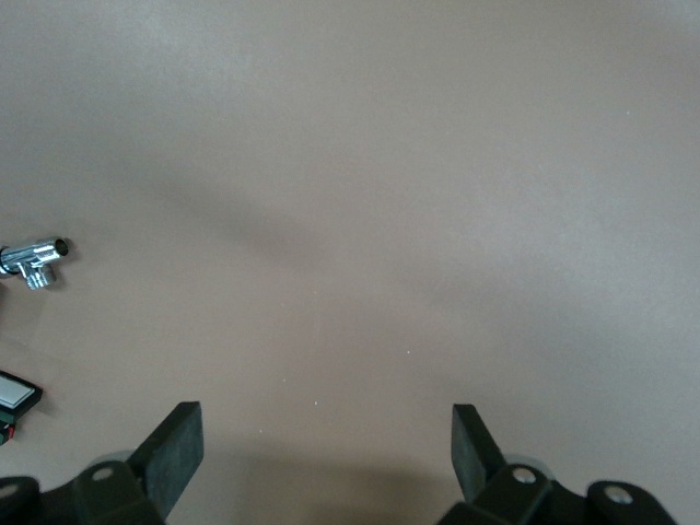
Figure out the three-component gripper-frame offset to the silver fitting. Use centimeters. Roughly is fine. Reply in plain English.
Relative to the gripper's fingertips, the silver fitting is positioned 25 cm to the left, 5 cm up and 18 cm forward.
